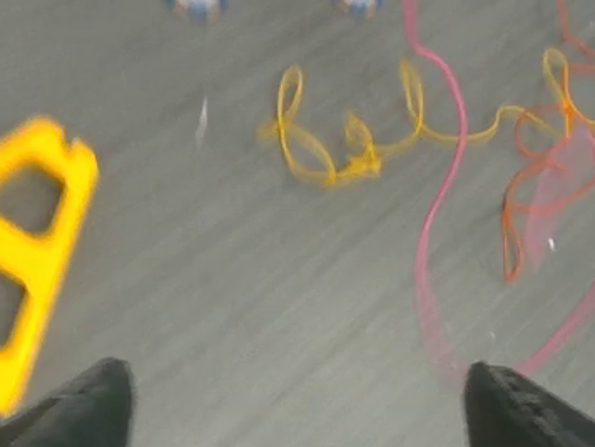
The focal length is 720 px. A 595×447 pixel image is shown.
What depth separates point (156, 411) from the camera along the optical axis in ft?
1.16

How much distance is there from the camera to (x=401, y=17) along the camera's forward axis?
0.47 meters

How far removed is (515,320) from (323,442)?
15.1 cm

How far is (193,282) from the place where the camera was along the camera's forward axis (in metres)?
0.38

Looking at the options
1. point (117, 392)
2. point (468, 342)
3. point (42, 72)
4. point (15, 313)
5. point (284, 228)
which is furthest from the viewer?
point (468, 342)

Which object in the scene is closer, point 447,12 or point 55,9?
point 55,9

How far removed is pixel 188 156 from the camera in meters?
0.39

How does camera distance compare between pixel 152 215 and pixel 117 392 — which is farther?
pixel 152 215

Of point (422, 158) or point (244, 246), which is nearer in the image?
point (244, 246)

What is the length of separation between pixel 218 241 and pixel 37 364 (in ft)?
0.36

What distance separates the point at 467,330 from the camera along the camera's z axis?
433 millimetres

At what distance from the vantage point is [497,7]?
500 mm

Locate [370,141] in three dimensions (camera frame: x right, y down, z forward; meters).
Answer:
(0.044, -0.048, 0.437)

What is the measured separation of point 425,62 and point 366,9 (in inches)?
1.95

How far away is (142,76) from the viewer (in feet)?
1.29

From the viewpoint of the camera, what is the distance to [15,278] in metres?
0.33

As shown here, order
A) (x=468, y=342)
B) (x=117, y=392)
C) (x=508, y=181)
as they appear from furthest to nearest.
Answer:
1. (x=508, y=181)
2. (x=468, y=342)
3. (x=117, y=392)

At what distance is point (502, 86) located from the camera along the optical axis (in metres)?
0.49

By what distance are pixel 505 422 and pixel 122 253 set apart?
278mm

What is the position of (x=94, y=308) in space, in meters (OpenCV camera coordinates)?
(-0.099, 0.042, 0.355)

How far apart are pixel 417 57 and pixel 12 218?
0.858 feet

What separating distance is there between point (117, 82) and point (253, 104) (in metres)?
0.07

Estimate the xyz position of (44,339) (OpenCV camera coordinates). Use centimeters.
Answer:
(-12.0, 5.5, 34.3)
